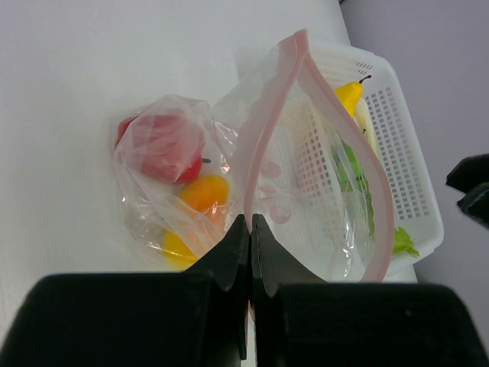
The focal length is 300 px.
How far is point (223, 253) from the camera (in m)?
0.094
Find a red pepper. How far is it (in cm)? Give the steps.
Pixel: (162, 145)
Edges: (117, 140), (201, 151)
Size in pixels = √((201 - 117)² + (151 - 140)²) = 85 px
Real size ≈ 9.4 cm
Distance = focal length · real size / size in pixels = 300 · 9.4 / 85 = 33.2 cm
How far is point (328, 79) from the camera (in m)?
0.528
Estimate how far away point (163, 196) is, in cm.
33.5
